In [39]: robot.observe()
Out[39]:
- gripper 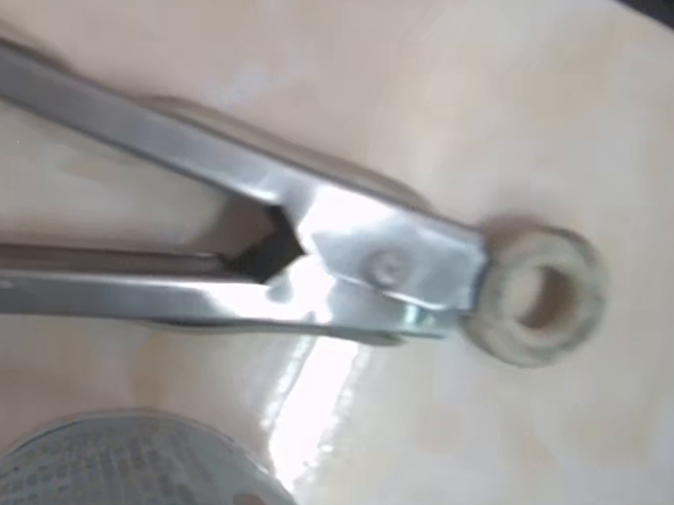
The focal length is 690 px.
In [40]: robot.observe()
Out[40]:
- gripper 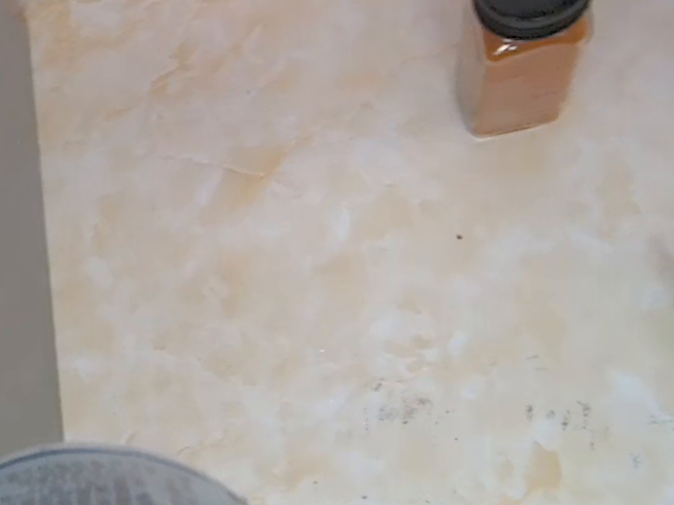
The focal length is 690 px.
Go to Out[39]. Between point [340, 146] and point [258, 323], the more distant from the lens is point [340, 146].
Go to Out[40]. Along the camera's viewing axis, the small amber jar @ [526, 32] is 340 mm out.
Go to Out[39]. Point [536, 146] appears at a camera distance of 150 mm.
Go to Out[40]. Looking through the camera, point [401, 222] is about 423 mm away.
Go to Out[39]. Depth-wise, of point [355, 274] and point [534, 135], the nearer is point [355, 274].
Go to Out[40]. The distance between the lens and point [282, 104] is 449 mm.
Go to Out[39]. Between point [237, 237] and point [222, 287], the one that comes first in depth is point [222, 287].
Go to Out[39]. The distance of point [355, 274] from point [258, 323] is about 16 mm.
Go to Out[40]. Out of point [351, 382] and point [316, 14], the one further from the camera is point [316, 14].
